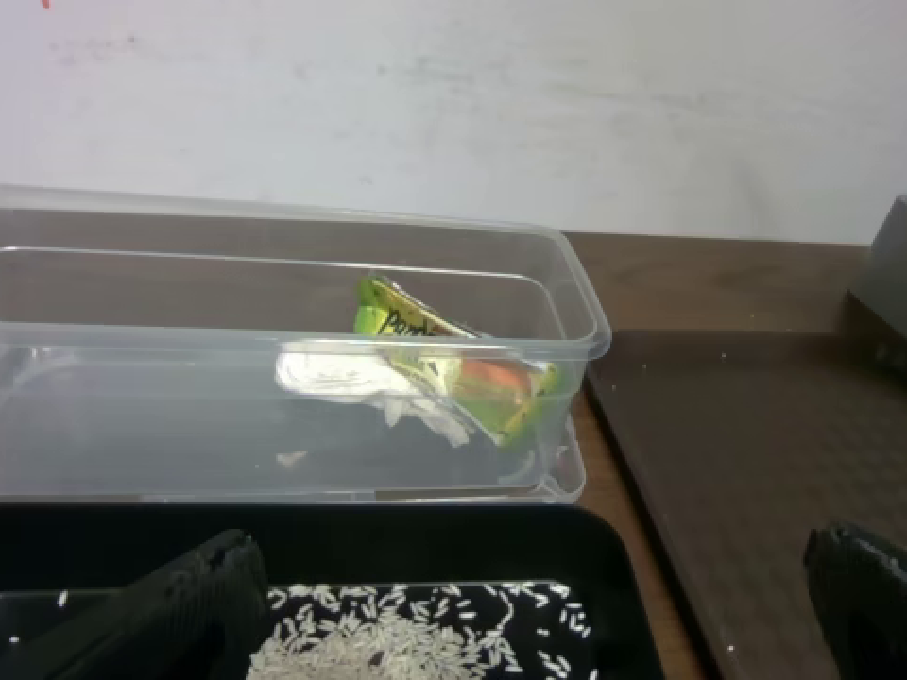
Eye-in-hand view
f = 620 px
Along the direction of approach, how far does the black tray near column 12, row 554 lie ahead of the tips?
Approx. 10.2cm.
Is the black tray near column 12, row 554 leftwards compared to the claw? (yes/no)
Yes.
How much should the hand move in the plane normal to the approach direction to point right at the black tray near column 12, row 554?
19.9cm left, 10.4cm down.
